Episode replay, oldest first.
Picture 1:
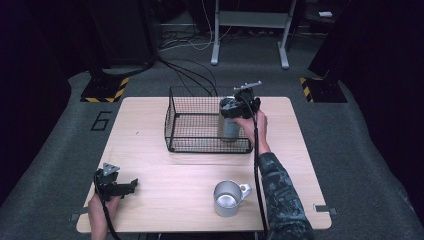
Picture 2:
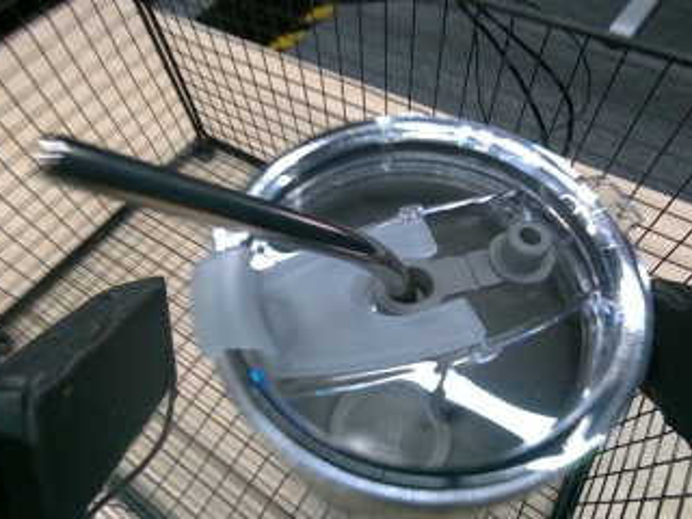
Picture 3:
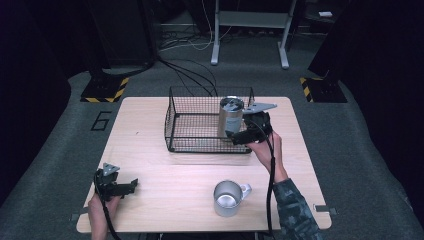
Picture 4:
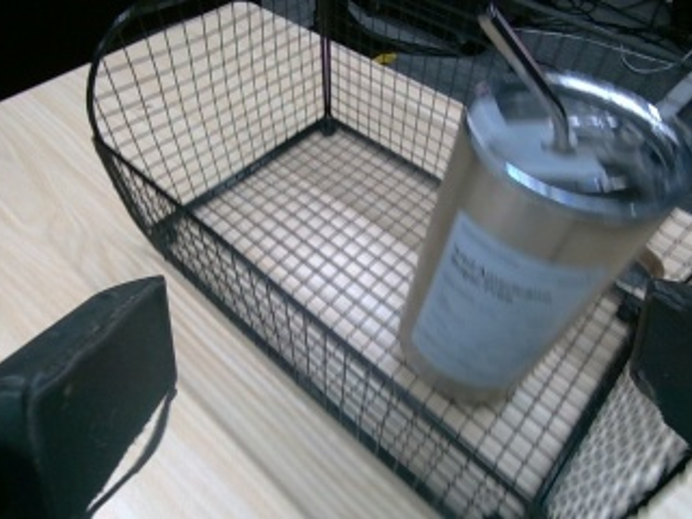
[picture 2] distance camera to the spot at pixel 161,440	9.5 inches
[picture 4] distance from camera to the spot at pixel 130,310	2.7 inches
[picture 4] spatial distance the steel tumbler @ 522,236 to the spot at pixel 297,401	7.1 inches
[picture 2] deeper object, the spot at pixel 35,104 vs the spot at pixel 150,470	the spot at pixel 35,104
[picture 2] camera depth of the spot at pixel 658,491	8.6 inches
